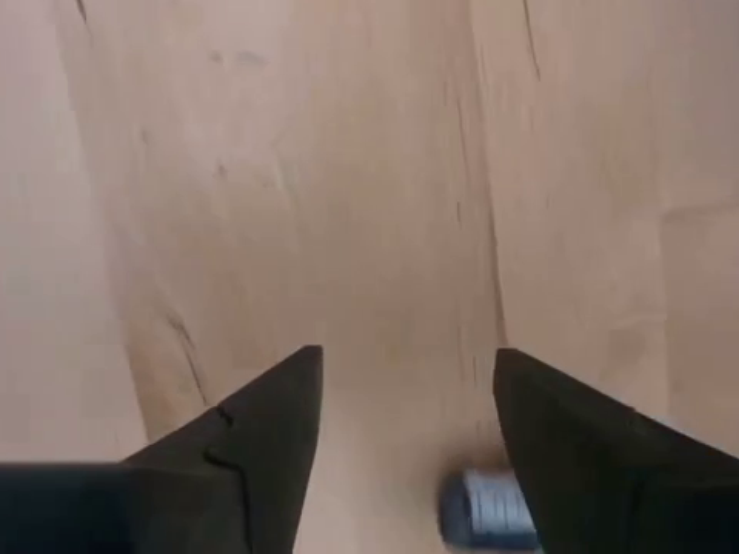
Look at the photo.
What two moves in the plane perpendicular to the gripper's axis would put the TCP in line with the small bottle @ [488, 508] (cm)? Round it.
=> 2 cm to the right, 5 cm down.
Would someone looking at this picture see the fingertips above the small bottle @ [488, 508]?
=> Yes.
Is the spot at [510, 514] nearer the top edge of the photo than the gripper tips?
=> No.
